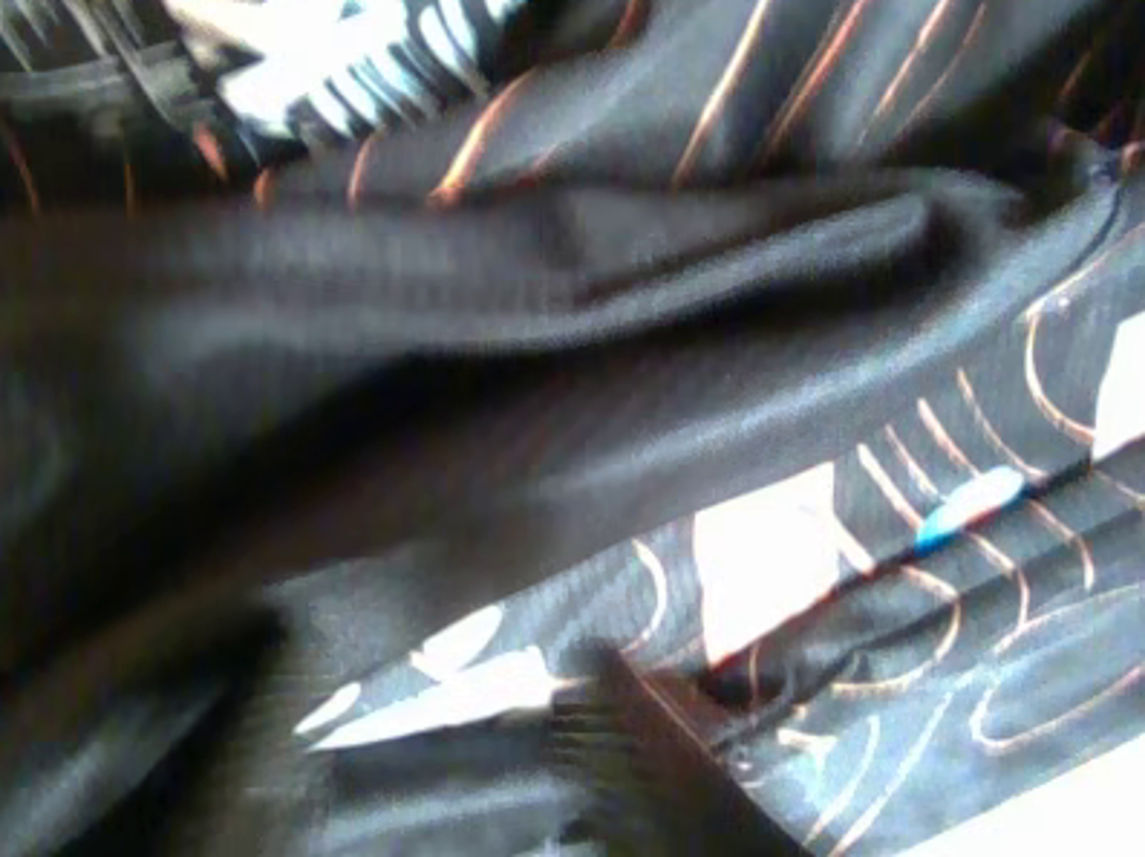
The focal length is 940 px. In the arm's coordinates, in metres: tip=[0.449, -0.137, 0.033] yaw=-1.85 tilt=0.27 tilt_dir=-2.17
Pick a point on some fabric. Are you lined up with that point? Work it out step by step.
Fabric: pixel (783, 362)
Where the gripper would land: (426, 623)
Gap right in the picture: about 0.035 m
Gap up in the picture: about 0.029 m
Picture right, in the arm's axes = (cos(yaw), sin(yaw)) = (cos(-1.85), sin(-1.85)) = (-0.276, -0.961)
Picture up, in the arm's axes = (-sin(yaw), cos(yaw)) = (0.961, -0.276)
Move = gap right * picture right + gap up * picture up = 0.035 * (-0.276, -0.961) + 0.029 * (0.961, -0.276) = (0.018, -0.042) m
Goal = tip + move = (0.449, -0.137) + (0.018, -0.042) = (0.467, -0.179) m
Length of the move = sqrt(0.018^2 + (-0.042)^2) = 0.046 m
Lined up (within 0.02 m)? 0.046 >= 0.02, so no
